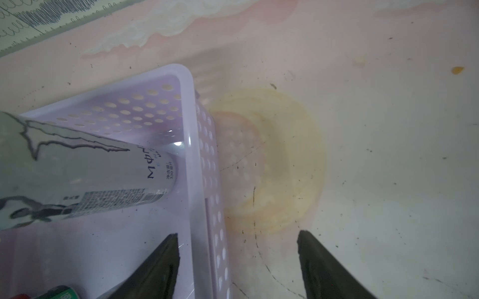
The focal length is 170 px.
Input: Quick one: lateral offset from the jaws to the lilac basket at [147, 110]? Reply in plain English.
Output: Roughly 0.093 meters to the left for the lilac basket.
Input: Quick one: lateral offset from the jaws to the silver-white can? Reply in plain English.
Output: Roughly 0.098 meters to the left for the silver-white can.
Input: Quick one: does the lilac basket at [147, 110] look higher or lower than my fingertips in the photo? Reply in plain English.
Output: The lilac basket at [147, 110] is higher in the photo.
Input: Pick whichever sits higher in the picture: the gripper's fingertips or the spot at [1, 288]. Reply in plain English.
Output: In the picture, the gripper's fingertips appear higher than the spot at [1, 288].
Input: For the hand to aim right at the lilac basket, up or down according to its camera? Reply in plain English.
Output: Direction: up.
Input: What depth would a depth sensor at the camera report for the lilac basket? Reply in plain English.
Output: 0.171 meters.
